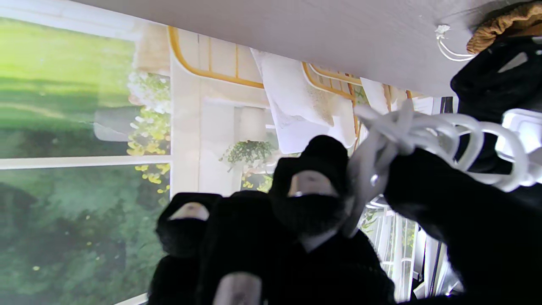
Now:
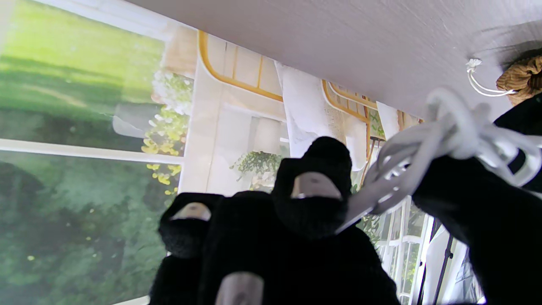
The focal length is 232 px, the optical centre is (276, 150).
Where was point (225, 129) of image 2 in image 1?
[209, 122]
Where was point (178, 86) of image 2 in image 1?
[155, 85]
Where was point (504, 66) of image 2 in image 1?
[472, 29]
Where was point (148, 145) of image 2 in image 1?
[133, 148]
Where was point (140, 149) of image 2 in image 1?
[126, 152]
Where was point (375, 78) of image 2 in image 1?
[352, 54]
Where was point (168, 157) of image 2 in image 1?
[156, 157]
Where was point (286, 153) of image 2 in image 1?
[274, 139]
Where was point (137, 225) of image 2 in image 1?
[135, 225]
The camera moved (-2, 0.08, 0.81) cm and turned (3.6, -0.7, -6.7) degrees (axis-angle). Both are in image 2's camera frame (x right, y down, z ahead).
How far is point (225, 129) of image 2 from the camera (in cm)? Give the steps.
Match in image 1: (209, 122)
Lens distortion: small
With the camera's turn undone = (209, 122) rotated by (-3.6, 0.7, 6.7) degrees = (215, 129)
Shift in x = 215 - 225 = -10 px
Pixels from centre = 215 - 276 = -61 px
Depth = (focal length * move right - pixels from centre * move ahead) / shift = (232 * (-2) - (-61) * 0.81) / (-10) = (-464 - (-49.41)) / (-10) = -414.59 / (-10) = 41.5 cm
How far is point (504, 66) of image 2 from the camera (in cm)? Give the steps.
Match in image 1: (472, 29)
Lens distortion: small
With the camera's turn undone = (472, 29) rotated by (-3.6, 0.7, 6.7) degrees = (483, 69)
Shift in x = 483 - 504 = -21 px
Pixels from centre = 483 - 276 = 207 px
Depth = (focal length * move right - pixels from centre * move ahead) / shift = (232 * (-2) - 207 * 0.81) / (-21) = (-464 - 167.67) / (-21) = -631.67 / (-21) = 30.1 cm
